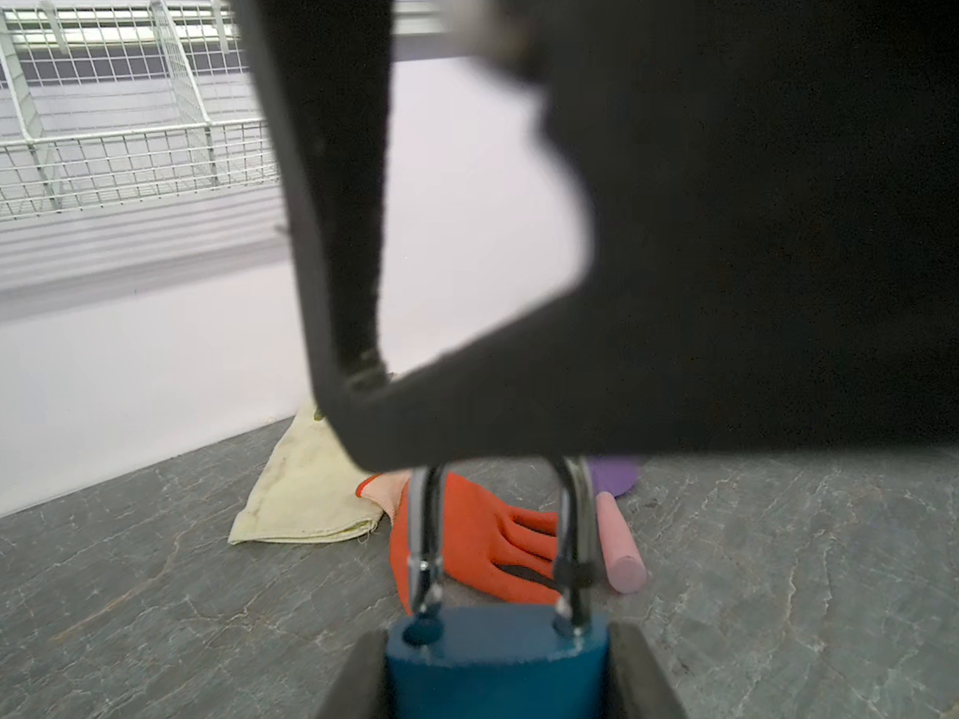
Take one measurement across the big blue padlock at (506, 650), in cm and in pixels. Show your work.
True size: about 3.5 cm
Opposite edges: (386, 650), (606, 650)
Size in the image = 606 - 386 = 220 px
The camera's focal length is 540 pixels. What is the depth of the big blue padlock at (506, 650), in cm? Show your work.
Distance = focal length * true size / size in the image = 540 * 3.5 / 220 = 8.6 cm
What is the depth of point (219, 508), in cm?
49.7
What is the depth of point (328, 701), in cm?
7.5
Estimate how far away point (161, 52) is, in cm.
48.1
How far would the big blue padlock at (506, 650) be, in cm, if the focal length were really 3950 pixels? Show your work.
Distance = focal length * true size / size in the image = 3950 * 3.5 / 220 = 62.8 cm
